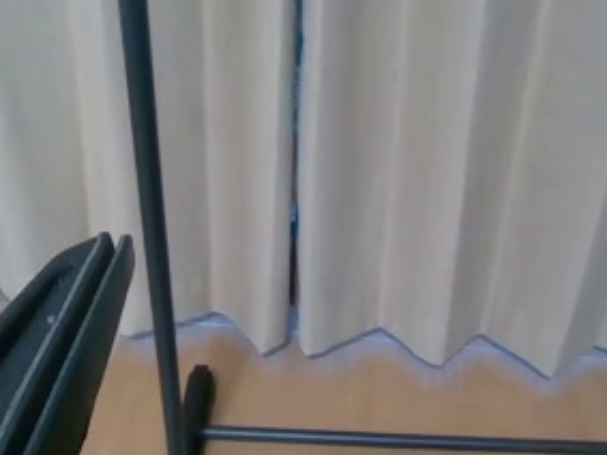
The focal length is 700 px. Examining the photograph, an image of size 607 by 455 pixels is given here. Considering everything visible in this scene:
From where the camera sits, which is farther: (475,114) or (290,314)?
(290,314)

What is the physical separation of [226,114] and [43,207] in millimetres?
308

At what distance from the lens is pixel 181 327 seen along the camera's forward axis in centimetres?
111.3

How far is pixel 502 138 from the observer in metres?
0.870

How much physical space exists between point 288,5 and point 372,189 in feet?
0.891

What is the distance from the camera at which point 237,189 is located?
963 mm

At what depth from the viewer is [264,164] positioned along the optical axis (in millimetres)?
904

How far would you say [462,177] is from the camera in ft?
2.854

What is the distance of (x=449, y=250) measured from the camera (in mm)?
932

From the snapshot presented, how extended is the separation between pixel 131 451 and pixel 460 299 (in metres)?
0.496

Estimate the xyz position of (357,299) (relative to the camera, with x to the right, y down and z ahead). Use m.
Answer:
(0.080, 0.107, 1.041)

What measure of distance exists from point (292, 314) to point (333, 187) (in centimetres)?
25.0

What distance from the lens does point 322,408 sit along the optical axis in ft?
3.234

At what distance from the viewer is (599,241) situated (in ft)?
2.933

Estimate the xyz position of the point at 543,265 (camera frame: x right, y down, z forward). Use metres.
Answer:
(0.331, 0.051, 0.951)

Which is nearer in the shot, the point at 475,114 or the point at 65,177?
the point at 475,114

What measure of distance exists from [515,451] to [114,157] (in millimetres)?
658

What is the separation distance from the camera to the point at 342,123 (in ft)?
2.833

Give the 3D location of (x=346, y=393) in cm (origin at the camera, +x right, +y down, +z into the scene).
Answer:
(6.3, 24.3, 100.9)

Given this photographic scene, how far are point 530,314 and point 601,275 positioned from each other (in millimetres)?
115
